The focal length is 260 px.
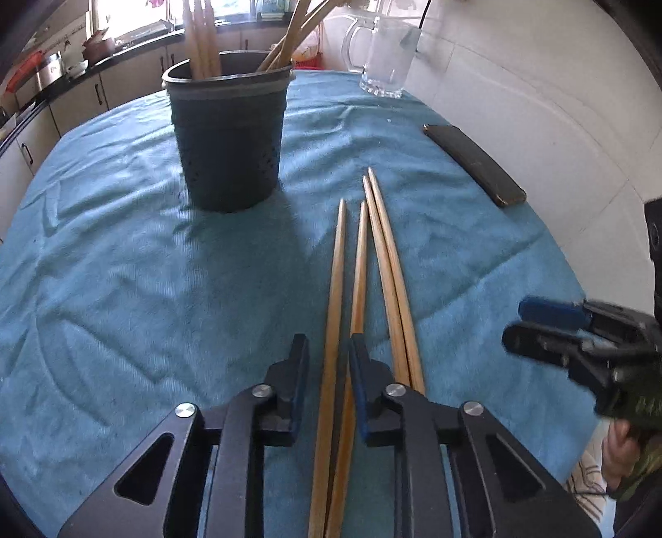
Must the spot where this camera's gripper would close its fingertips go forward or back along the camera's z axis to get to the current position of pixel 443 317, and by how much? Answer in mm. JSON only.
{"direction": "forward", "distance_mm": 24}

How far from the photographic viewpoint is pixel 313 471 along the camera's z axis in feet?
0.325

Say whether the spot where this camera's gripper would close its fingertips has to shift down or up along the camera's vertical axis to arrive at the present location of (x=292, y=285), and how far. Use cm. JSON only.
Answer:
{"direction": "up", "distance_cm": 2.9}

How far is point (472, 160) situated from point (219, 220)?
306 millimetres

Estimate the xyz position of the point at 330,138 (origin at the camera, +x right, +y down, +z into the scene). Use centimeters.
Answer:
(0.1, -14.6, 24.2)

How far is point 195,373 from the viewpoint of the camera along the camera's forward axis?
114mm

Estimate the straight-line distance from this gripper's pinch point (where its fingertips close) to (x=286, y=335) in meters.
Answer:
0.024

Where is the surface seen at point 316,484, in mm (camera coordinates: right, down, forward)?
(-6, 101, 92)

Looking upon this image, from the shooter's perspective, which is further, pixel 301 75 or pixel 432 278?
pixel 301 75

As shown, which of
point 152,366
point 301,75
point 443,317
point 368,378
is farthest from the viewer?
point 301,75

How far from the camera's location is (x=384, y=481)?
0.325ft

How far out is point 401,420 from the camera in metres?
0.066

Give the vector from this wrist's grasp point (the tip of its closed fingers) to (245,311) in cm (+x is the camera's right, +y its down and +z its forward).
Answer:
(-4.7, -1.5, 0.7)

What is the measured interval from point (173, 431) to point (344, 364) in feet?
0.306

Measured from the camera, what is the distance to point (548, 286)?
0.190 meters

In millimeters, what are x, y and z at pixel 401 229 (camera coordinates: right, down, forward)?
(56, -36, 189)

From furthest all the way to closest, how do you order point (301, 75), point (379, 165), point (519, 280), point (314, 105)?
point (301, 75)
point (314, 105)
point (379, 165)
point (519, 280)

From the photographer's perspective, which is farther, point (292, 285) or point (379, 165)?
point (379, 165)

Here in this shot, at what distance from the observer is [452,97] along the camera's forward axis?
1.399 feet

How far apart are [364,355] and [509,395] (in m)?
0.124

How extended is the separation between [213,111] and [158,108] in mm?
304

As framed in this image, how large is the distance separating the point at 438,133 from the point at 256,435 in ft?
1.232

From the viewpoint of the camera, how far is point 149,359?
11.2 centimetres

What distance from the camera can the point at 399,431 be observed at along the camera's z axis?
63mm

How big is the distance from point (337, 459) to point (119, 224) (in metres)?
0.222

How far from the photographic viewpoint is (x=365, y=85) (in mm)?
357

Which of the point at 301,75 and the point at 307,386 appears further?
the point at 301,75
